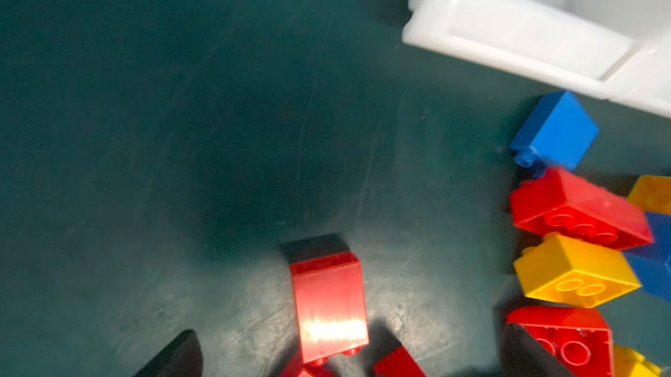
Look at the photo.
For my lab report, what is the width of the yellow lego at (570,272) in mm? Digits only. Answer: 36
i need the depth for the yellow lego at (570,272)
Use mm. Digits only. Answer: 154
